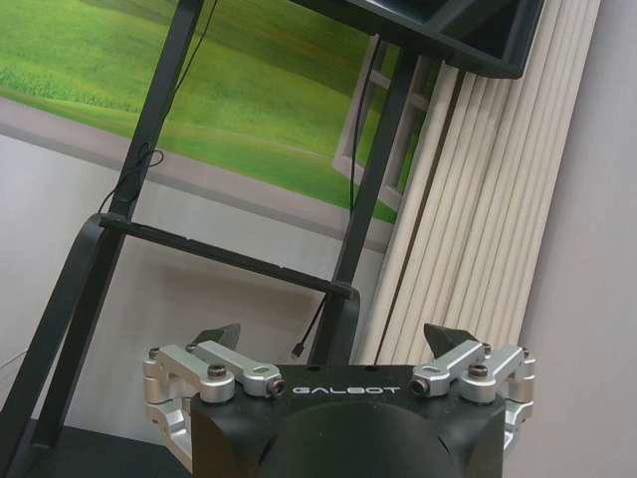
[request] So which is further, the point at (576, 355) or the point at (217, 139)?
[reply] The point at (217, 139).
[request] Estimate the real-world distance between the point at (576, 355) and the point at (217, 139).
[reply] Approx. 972mm.
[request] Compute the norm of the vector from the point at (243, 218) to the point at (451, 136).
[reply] Approx. 557mm.
